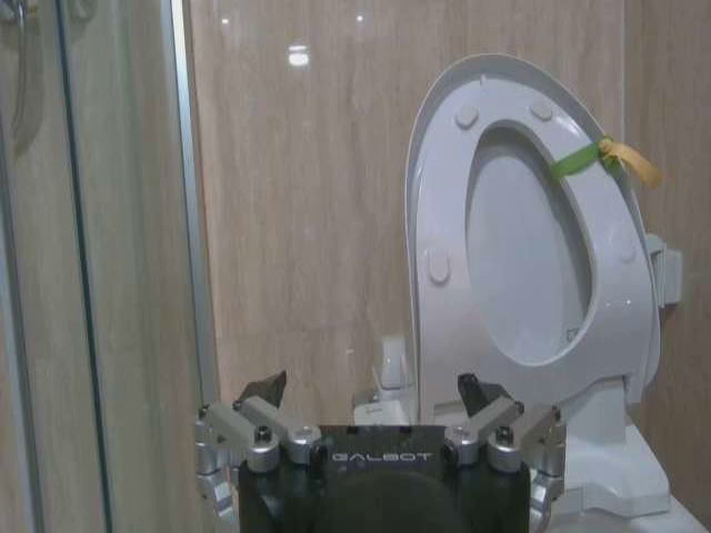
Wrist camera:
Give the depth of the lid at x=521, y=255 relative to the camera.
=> 0.642m.
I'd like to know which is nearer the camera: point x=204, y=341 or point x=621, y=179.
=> Point x=621, y=179.
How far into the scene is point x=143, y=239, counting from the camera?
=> 0.641m.
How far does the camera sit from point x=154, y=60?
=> 0.737m.
